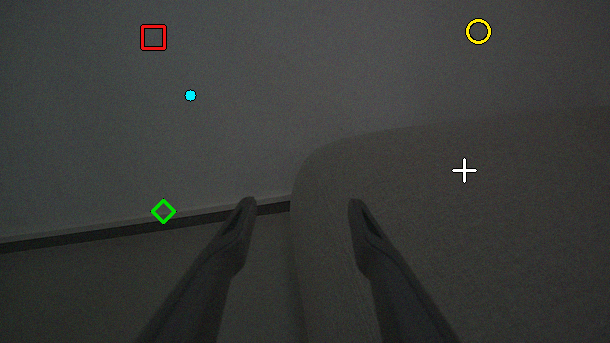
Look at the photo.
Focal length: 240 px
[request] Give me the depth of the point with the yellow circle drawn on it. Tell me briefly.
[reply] 54.7cm from the camera.
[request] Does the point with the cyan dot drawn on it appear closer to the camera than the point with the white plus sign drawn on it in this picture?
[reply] No
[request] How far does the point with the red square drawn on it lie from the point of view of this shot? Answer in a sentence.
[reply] It's roughly 46.0cm from the lens.
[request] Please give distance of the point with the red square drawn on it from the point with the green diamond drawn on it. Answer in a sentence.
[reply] They're about 44.0cm apart.
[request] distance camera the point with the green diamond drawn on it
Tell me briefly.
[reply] 65.9cm, roughly.
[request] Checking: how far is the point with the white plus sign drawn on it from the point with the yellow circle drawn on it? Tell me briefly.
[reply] Roughly 49.6cm.
